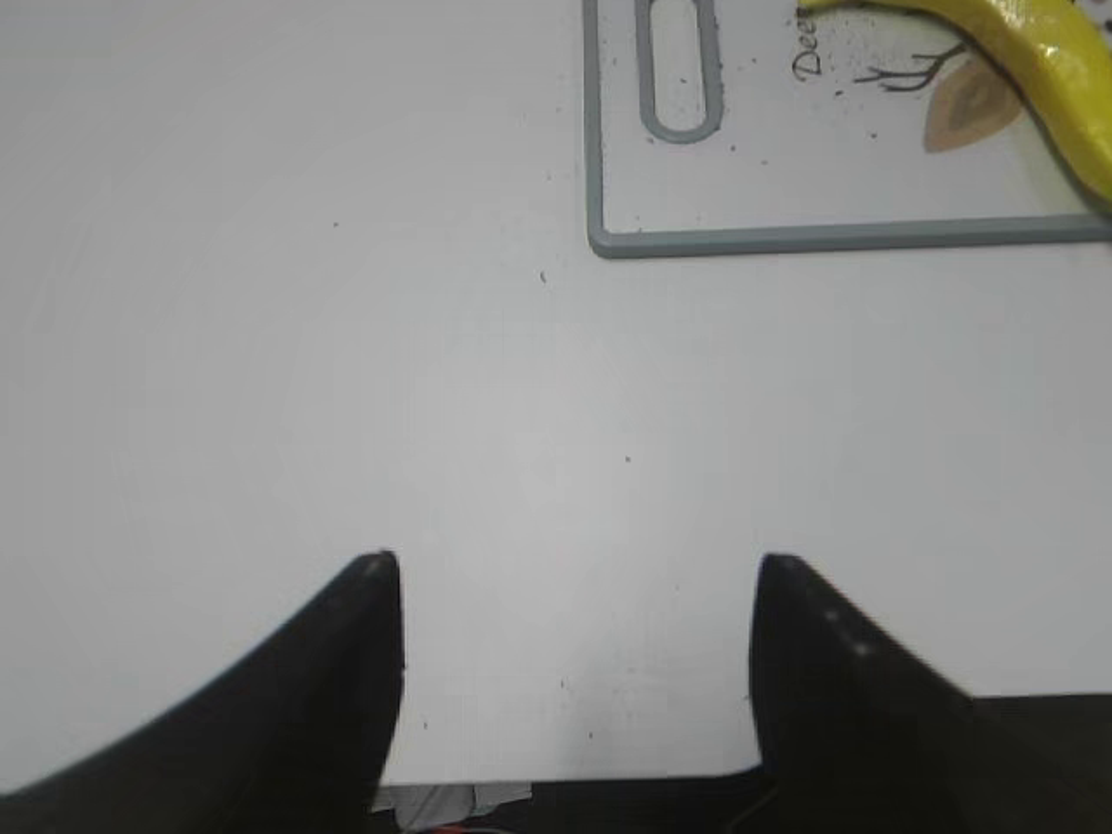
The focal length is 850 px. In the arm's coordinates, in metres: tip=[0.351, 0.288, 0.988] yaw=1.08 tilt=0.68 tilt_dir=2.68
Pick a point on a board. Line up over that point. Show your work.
Board: at (834, 235)
Spot straight below the gripper: (576, 654)
Error right in the image ≈ 0.116 m
Error up in the image ≈ 0.183 m
Image right, in the arm's axes = (cos(yaw), sin(yaw)) = (cos(1.08), sin(1.08)) = (0.471, 0.882)
Image up, in the arm's axes = (-sin(yaw), cos(yaw)) = (-0.882, 0.471)
Move = error right * image right + error up * image up = 0.116 * (0.471, 0.882) + 0.183 * (-0.882, 0.471) = (-0.107, 0.189) m
Goal = tip + move = (0.351, 0.288) + (-0.107, 0.189) = (0.244, 0.477) m
Length of the move = sqrt((-0.107)^2 + 0.189^2) = 0.217 m
Already lined up (within 0.02 m)? 0.217 >= 0.02, so no
